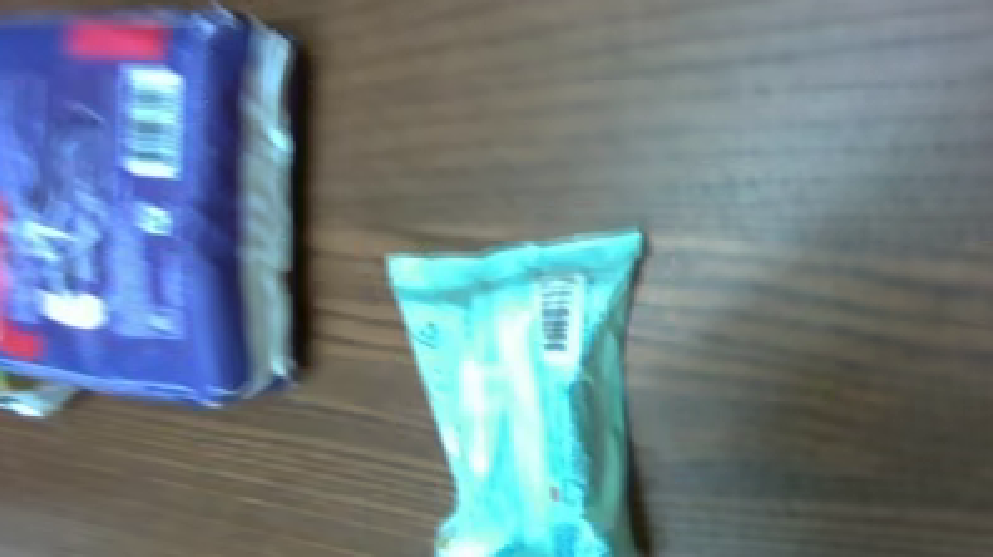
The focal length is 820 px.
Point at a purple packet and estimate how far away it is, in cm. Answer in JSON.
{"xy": [121, 119], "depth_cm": 26.2}
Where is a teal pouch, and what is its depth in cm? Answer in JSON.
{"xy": [517, 312], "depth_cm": 26.4}
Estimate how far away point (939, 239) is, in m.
0.24
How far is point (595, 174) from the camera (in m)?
0.27
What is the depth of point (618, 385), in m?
0.28
